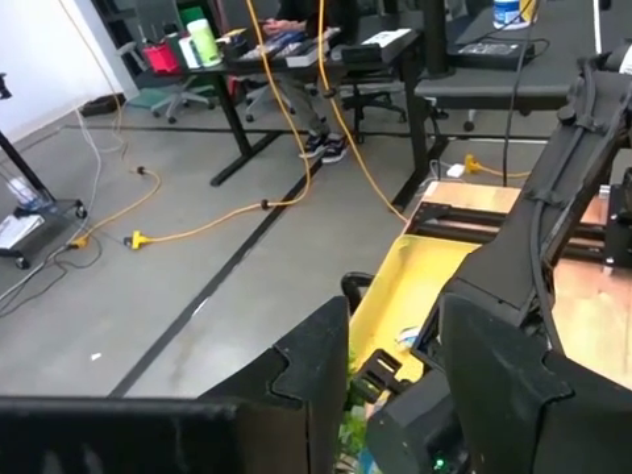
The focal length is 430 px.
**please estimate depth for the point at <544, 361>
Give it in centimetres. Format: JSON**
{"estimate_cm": 6.6}

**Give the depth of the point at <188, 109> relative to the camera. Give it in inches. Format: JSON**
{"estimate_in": 170.2}

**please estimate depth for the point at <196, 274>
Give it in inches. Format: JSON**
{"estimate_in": 89.2}

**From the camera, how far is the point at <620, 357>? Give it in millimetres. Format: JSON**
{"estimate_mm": 513}

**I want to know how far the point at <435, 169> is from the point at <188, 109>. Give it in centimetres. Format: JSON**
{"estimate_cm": 287.2}

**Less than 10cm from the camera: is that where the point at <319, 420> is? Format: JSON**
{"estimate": true}

